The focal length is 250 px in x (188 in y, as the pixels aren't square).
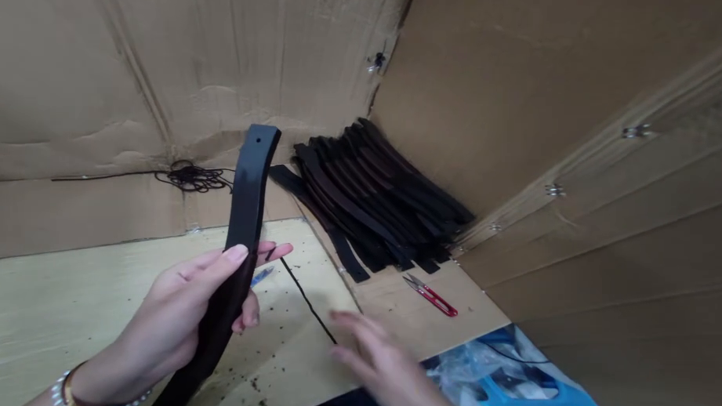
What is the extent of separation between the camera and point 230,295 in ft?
0.537

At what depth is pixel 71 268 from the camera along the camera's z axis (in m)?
0.267

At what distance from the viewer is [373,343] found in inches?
9.13

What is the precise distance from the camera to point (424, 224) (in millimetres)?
400

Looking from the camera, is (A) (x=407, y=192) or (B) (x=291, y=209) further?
(B) (x=291, y=209)

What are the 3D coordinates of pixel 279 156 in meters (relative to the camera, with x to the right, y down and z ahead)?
(-0.200, -0.152, 0.603)

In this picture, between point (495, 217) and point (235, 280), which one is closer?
point (235, 280)

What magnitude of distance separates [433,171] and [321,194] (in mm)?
214

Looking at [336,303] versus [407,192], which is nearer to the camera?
[336,303]

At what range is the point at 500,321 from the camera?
1.318 ft

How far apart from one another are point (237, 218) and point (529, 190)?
1.110 feet

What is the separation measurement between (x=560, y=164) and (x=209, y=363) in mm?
418

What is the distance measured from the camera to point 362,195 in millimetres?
446

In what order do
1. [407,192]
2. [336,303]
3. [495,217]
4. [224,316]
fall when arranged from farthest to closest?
[407,192], [495,217], [336,303], [224,316]

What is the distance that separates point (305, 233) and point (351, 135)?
32.6 cm

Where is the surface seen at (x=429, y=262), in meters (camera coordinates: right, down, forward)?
(0.119, 0.142, 0.443)

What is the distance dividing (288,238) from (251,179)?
0.276 metres

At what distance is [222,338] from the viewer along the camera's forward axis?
0.534ft

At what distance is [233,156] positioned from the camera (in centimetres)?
53.5

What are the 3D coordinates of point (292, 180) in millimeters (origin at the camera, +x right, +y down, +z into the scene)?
(-156, -68, 557)

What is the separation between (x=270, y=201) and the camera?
49.6 cm

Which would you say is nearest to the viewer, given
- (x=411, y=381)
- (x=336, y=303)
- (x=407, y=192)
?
(x=411, y=381)

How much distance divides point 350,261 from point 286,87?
0.442 meters
